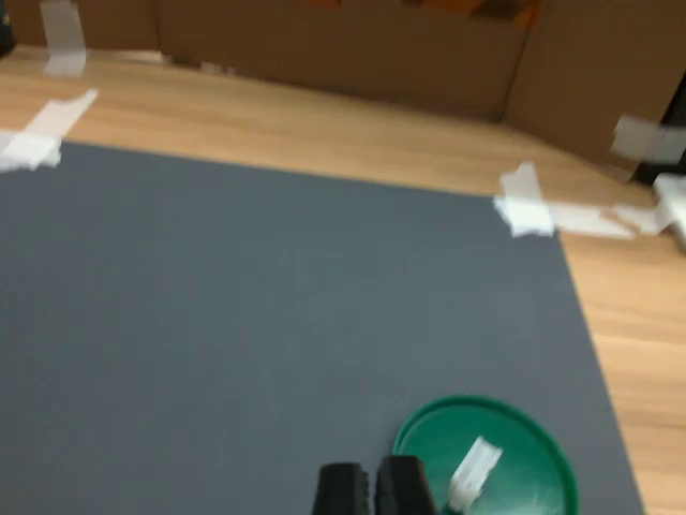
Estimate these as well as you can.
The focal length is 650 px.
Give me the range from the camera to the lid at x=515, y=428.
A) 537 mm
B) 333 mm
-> B
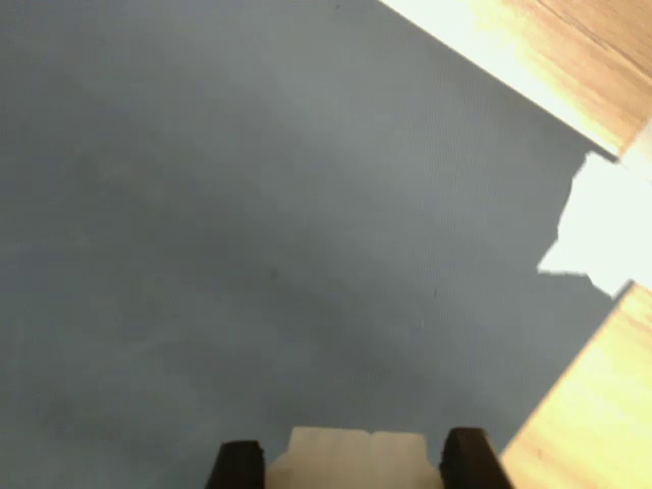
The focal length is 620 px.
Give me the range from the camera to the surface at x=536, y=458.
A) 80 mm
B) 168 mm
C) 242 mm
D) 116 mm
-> C
